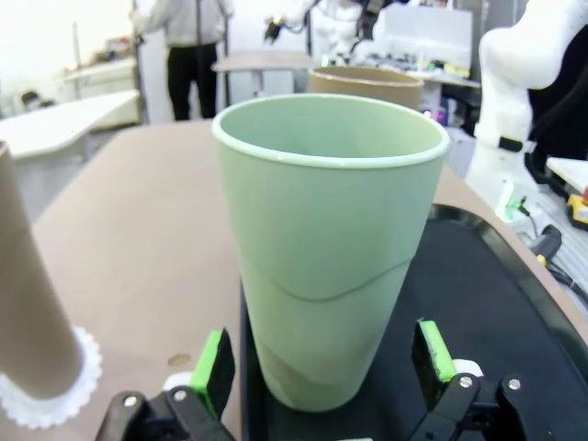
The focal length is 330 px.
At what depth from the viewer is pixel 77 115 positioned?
896 millimetres

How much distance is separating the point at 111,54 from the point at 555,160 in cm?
411.2

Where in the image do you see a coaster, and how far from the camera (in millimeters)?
(56,412), 157 millimeters

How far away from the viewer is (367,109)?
144mm

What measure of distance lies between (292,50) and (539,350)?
2909 mm

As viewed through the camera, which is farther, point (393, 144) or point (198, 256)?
point (198, 256)

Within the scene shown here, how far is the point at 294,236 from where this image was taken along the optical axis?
9.8cm

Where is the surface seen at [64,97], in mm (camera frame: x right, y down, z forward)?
(-3067, -1724, 3523)

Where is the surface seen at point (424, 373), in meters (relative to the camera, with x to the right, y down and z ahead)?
(0.049, 0.055, 0.111)

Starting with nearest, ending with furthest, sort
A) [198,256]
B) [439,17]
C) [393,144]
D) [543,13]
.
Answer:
[393,144]
[198,256]
[543,13]
[439,17]

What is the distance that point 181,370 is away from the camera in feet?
0.661

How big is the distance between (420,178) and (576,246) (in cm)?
73.2

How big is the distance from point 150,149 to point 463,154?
72.18 inches

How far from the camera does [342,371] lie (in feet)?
0.487

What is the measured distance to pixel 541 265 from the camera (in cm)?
28.5

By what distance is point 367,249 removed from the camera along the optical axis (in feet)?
0.332

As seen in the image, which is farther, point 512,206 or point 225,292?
point 512,206

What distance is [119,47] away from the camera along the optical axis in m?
3.484
